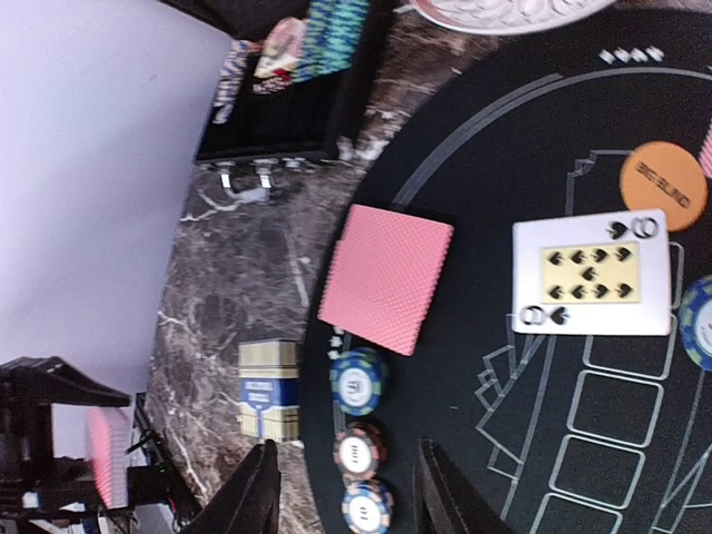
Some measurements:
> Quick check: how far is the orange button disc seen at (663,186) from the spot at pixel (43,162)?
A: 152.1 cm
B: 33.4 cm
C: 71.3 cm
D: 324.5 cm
C
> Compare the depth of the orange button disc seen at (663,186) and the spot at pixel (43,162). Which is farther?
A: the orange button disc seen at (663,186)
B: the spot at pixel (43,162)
B
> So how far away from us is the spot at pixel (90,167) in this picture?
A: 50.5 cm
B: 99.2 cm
A
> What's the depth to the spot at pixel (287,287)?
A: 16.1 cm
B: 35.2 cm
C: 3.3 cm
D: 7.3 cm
B
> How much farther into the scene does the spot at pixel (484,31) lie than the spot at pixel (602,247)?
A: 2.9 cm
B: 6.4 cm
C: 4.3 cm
A
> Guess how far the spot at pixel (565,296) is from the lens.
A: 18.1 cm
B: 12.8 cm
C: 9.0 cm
A
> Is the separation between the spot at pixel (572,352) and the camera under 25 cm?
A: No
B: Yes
B
